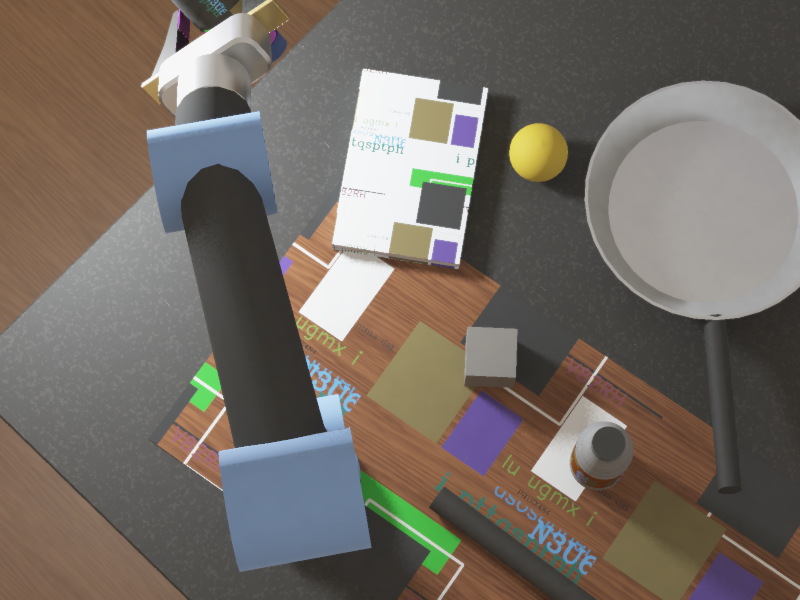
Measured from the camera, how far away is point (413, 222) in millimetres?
1937

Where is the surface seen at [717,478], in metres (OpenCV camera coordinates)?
(0.291, 0.163, 1.831)

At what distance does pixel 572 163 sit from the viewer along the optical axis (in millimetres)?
1973

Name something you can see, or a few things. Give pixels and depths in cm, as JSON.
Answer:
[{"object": "ball", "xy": [538, 152], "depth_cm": 191.8}, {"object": "pan", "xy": [702, 218], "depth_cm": 195.5}]

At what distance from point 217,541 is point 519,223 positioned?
0.425m

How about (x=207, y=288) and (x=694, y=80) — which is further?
(x=694, y=80)

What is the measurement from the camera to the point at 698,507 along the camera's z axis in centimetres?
188.8

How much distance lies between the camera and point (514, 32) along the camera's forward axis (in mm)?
2007

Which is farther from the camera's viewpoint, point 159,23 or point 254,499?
point 159,23

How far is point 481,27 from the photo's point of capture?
6.590ft

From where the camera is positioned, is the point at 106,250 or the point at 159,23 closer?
the point at 106,250

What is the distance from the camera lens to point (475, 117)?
6.441 ft

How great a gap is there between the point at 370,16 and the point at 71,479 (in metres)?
0.548

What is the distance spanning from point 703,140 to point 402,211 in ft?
1.010

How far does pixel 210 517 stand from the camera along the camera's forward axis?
188.6cm

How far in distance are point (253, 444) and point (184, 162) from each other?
0.884ft

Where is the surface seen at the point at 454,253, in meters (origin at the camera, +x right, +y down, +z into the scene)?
(0.053, -0.045, 1.929)

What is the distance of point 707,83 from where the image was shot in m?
1.946
